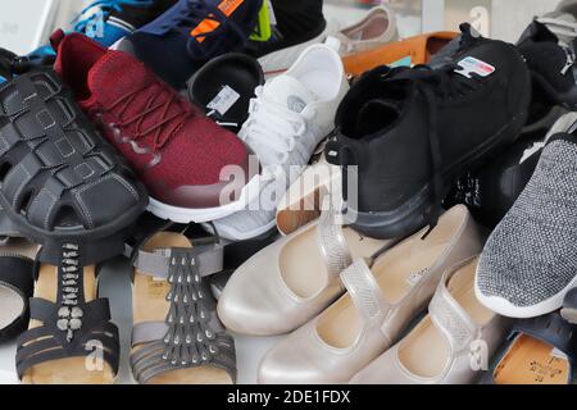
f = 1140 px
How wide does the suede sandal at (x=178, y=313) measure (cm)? 7.5
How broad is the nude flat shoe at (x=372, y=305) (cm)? 7.4
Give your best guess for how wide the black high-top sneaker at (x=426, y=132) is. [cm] 12.5
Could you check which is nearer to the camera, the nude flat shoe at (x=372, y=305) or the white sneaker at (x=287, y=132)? nude flat shoe
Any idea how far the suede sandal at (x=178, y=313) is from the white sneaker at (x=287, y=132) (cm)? 23.6
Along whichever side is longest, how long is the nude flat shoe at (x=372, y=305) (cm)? 23.4
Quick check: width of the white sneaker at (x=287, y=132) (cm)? 7.5
